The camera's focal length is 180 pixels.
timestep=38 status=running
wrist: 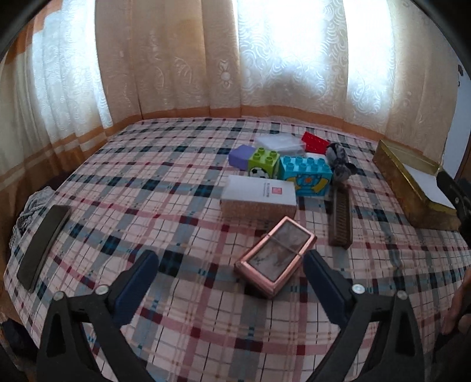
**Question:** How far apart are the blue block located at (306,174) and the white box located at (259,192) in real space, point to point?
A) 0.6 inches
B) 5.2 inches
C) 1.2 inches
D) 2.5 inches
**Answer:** D

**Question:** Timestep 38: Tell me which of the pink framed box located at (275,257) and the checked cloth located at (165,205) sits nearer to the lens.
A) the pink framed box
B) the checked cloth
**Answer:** A

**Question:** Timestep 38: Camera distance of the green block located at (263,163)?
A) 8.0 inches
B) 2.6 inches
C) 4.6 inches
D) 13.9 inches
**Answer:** A

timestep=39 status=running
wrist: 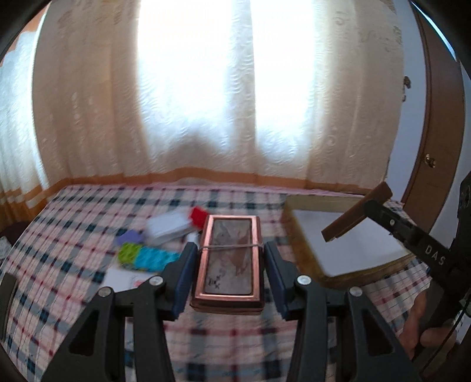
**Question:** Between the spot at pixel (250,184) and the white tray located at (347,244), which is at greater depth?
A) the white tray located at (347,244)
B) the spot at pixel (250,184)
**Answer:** B

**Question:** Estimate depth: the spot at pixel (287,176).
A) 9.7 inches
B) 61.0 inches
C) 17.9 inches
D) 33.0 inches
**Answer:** C

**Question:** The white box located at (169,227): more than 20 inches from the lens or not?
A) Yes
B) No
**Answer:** B

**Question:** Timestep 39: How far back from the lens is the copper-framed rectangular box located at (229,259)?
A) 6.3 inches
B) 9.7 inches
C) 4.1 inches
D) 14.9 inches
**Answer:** C

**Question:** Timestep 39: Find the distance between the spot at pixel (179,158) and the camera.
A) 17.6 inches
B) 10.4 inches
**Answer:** A

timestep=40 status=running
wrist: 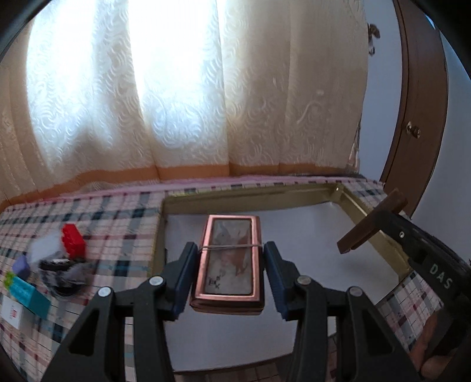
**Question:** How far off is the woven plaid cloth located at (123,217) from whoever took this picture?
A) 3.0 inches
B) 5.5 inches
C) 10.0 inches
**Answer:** C

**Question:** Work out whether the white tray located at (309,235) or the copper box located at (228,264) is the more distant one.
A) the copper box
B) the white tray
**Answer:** B

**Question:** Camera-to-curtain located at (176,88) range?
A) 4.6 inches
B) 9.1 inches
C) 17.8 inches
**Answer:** B

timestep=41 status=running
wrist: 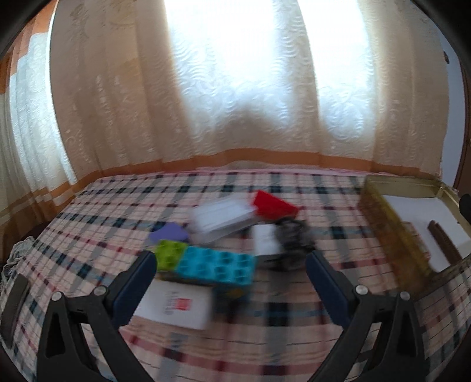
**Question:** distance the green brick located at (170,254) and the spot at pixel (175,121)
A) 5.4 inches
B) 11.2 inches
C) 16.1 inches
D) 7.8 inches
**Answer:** B

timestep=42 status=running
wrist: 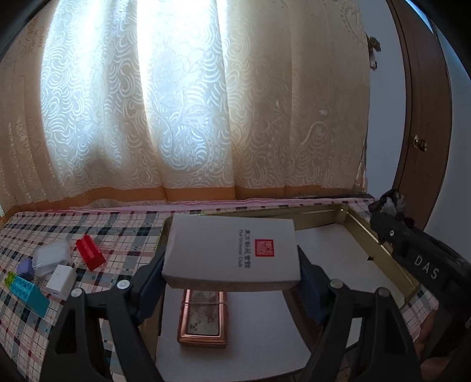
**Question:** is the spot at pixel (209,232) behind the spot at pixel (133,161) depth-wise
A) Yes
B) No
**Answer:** B

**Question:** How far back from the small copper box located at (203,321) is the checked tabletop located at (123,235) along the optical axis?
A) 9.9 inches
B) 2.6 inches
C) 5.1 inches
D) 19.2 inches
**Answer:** C

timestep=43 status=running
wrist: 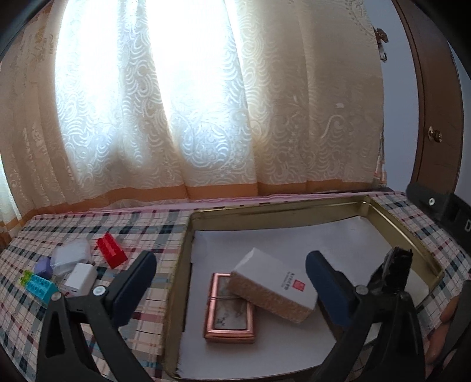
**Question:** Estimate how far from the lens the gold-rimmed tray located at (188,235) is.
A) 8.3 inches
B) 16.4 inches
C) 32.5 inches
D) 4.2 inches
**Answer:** A

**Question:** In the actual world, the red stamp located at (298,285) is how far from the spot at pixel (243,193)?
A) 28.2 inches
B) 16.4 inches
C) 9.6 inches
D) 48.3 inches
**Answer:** C

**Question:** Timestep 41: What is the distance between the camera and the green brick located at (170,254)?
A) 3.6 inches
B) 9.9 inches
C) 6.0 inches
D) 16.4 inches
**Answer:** C

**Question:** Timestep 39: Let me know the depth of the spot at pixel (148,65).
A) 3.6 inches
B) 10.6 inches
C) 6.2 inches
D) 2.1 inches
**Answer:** B

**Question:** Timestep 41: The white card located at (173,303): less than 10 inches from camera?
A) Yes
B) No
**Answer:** A

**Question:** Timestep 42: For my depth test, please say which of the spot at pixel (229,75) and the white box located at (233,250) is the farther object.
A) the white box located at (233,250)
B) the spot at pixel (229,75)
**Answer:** B

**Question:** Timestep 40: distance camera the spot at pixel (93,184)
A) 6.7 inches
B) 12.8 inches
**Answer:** B

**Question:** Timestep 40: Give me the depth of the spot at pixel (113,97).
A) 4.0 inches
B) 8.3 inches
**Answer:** B

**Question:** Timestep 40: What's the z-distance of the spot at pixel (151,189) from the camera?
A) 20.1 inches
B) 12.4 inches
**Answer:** B

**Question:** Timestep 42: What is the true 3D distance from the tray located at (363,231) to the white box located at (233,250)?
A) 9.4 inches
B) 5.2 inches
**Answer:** A

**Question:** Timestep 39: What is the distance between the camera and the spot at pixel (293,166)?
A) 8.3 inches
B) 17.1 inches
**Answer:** B

